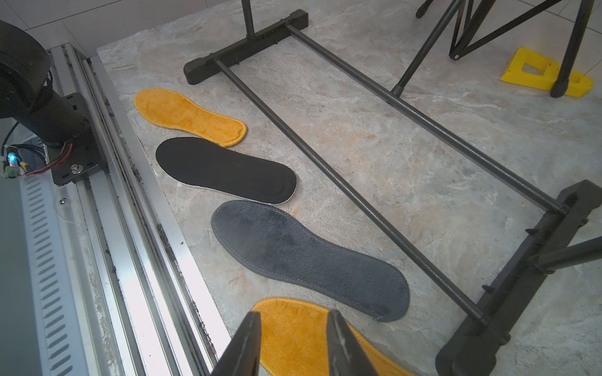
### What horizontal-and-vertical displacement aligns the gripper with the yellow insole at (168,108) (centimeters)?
left by 23.5 centimetres and up by 5.3 centimetres

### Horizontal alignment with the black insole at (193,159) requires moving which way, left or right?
left

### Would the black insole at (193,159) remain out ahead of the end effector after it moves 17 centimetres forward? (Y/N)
Y

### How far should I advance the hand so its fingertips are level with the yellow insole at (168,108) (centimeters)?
35.9 centimetres

